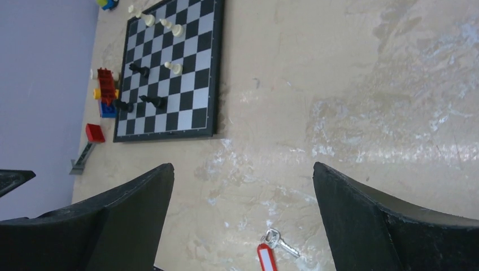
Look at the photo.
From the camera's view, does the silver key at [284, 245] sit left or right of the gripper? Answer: right
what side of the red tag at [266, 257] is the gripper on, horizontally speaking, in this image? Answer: left
